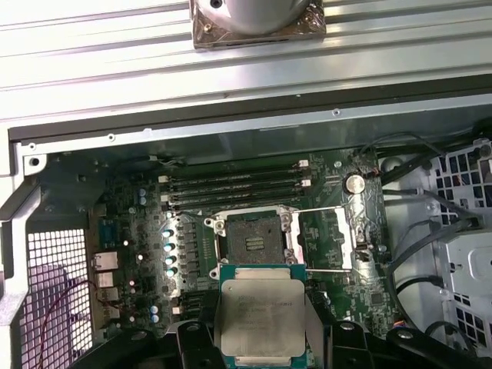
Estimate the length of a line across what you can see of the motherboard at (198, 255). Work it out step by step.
True size ≈ 30.1 cm
Edges: (93, 264), (385, 241)
Size in pixels = sqrt((385 - 93)^2 + (264 - 241)^2) = 293 px
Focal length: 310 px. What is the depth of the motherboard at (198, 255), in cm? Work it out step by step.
Depth = focal length * true size / size in pixels = 310 * 30.1 / 293 = 31.8 cm
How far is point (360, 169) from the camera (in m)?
0.33
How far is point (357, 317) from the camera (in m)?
0.32
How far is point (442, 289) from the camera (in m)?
0.33
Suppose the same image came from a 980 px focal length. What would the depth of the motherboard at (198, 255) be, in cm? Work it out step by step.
Depth = focal length * true size / size in pixels = 980 * 30.1 / 293 = 100.7 cm
